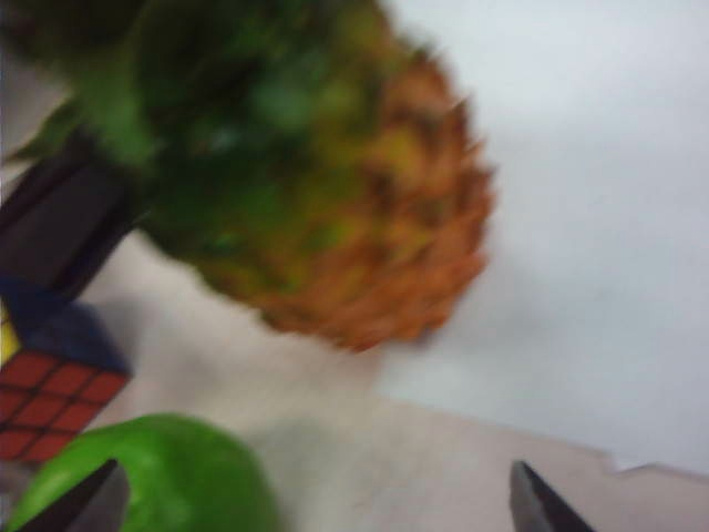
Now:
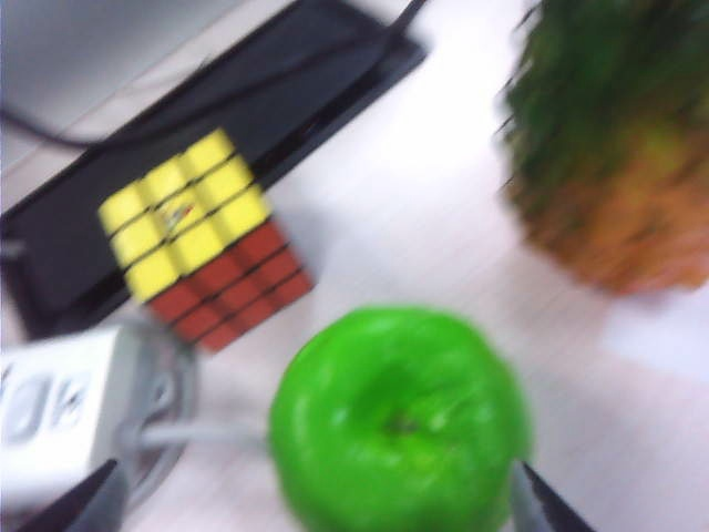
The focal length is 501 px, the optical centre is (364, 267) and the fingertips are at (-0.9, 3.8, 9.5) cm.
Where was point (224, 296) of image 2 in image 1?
[16, 421]
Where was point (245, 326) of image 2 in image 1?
[70, 431]
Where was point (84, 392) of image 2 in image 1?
out of view
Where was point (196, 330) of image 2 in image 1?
[14, 449]
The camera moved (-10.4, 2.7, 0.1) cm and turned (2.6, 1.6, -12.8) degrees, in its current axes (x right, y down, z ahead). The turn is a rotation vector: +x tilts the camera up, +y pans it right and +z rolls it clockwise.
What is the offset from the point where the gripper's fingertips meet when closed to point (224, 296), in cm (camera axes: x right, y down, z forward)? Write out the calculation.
In image 1: (16, 421)
Lens distortion: small
Corrected for the turn = (16, 421) rotated by (-2.6, -1.6, 12.8) degrees = (-38, 364)
Disparity in x = -38 − 224 = -262 px
Pixels from centre = -38 − 364 = -402 px
Depth = (focal length × move right − pixels from centre × move ahead) ÷ disparity = (501 × (-10.4) − (-402) × 0.1) ÷ (-262) = (-5210.4 − (-40.2)) ÷ (-262) = -5170.2 ÷ (-262) = 19.7 cm
Right of the camera = (x − centre x) × depth ÷ focal length = (224 − 364) × 19.7 ÷ 501 = -5.5 cm
Down from the camera = (y − centre y) × depth ÷ focal length = (296 − 267) × 19.7 ÷ 501 = 1.1 cm
From the fingertips = (right, down, depth) − fingertips = (-5.5, 1.1, 19.7) − (-0.9, 3.8, 9.5) = (-4.6, -2.7, 10.2) cm
Between the fingers? no
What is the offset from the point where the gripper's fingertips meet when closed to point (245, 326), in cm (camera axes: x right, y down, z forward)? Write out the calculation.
In image 1: (70, 431)
Lens distortion: small
Corrected for the turn = (70, 431) rotated by (-2.6, -1.6, 12.8) degrees = (14, 386)
Disparity in x = 14 − 245 = -231 px
Pixels from centre = 14 − 364 = -350 px
Depth = (focal length × move right − pixels from centre × move ahead) ÷ disparity = (501 × (-10.4) − (-350) × 0.1) ÷ (-231) = (-5210.4 − (-35)) ÷ (-231) = -5175.4 ÷ (-231) = 22.4 cm
Right of the camera = (x − centre x) × depth ÷ focal length = (245 − 364) × 22.4 ÷ 501 = -5.3 cm
Down from the camera = (y − centre y) × depth ÷ focal length = (326 − 267) × 22.4 ÷ 501 = 2.6 cm
From the fingertips = (right, down, depth) − fingertips = (-5.3, 2.6, 22.4) − (-0.9, 3.8, 9.5) = (-4.4, -1.2, 12.9) cm
Between the fingers? no
